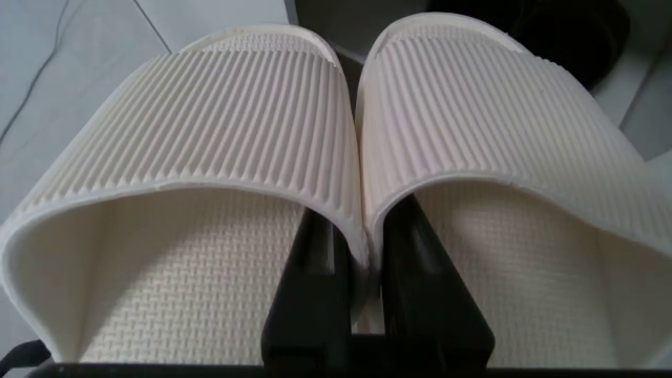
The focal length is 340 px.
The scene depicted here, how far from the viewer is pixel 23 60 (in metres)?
1.026

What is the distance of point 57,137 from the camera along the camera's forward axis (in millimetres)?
914

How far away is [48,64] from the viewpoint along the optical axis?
1005 millimetres

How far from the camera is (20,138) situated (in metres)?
0.930

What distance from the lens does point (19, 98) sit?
3.202ft

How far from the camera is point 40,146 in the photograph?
91.2cm

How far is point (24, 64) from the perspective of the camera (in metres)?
1.020

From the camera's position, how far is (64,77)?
98.0 centimetres
